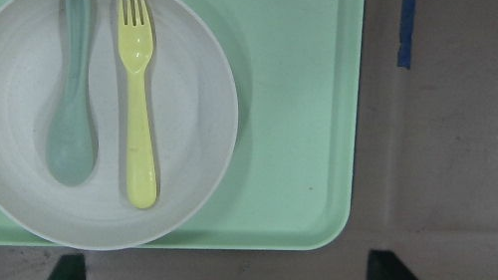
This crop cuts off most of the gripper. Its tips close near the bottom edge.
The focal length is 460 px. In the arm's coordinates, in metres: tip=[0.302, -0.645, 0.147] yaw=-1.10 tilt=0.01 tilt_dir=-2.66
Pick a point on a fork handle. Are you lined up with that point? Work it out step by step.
Fork handle: at (139, 166)
Spot straight below the gripper: (208, 162)
Gap right in the picture ≈ -0.045 m
Gap up in the picture ≈ 0.000 m
Picture right, in the arm's axes = (cos(yaw), sin(yaw)) = (cos(-1.10), sin(-1.10)) = (0.454, -0.891)
Picture up, in the arm's axes = (-sin(yaw), cos(yaw)) = (0.891, 0.454)
Move = gap right × picture right + gap up × picture up = -0.045 × (0.454, -0.891) + 0.000 × (0.891, 0.454) = (-0.020, 0.040) m
Target = tip + move = (0.302, -0.645) + (-0.020, 0.040) = (0.282, -0.605) m
Distance to move = √((-0.020)² + 0.040²) = 0.045 m
Lined up (within 0.02 m)? 0.045 ≥ 0.02, so no
